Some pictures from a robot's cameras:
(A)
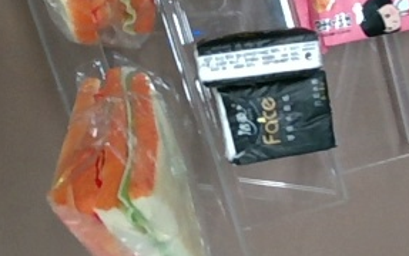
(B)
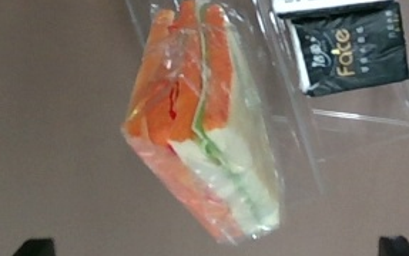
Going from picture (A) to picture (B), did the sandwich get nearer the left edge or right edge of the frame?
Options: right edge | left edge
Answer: right edge
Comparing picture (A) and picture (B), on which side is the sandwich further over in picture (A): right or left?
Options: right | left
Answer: left
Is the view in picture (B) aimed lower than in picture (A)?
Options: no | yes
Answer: yes
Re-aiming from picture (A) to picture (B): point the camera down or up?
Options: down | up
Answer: down
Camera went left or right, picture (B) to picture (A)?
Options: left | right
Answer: right
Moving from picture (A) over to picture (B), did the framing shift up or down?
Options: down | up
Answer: down
